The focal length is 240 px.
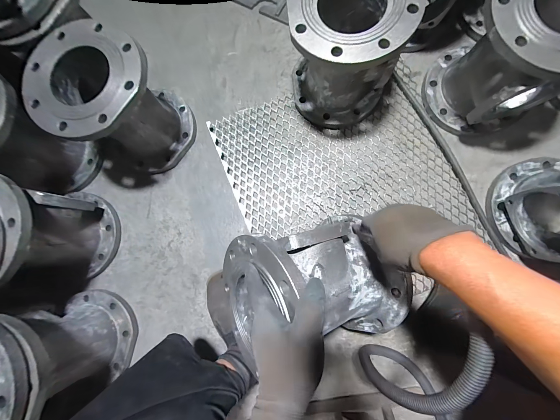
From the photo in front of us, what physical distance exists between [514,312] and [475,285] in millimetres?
31

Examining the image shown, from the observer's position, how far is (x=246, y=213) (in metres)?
0.65

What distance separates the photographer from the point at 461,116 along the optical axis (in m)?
0.59

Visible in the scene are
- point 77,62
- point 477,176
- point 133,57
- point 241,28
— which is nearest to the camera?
point 133,57

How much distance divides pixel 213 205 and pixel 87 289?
15.98 inches

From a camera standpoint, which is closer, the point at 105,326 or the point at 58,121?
the point at 58,121

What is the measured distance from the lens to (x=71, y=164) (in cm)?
69.1

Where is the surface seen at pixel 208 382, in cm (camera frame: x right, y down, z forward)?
(-11.8, 28.5, 39.8)

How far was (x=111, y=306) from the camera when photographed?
2.092ft

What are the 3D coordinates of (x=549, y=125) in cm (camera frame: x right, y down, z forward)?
(69.1, -21.8, 61.7)

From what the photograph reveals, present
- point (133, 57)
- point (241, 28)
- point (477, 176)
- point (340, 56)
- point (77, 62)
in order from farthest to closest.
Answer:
point (241, 28) > point (477, 176) > point (77, 62) > point (133, 57) > point (340, 56)

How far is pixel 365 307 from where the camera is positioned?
1.403 ft

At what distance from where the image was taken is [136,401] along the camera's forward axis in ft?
1.04

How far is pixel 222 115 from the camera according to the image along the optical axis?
0.69 meters

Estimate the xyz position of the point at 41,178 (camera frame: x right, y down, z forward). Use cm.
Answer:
(-60.3, -7.9, 60.7)

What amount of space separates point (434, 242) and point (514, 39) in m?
0.41

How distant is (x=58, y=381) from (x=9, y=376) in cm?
8.8

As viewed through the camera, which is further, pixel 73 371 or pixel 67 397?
pixel 67 397

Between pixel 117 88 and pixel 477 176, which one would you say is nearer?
pixel 117 88

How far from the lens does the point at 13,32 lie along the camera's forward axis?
0.49 meters

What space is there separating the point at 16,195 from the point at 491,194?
102.3 cm

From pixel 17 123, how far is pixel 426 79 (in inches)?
38.39

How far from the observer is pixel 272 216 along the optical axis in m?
0.65
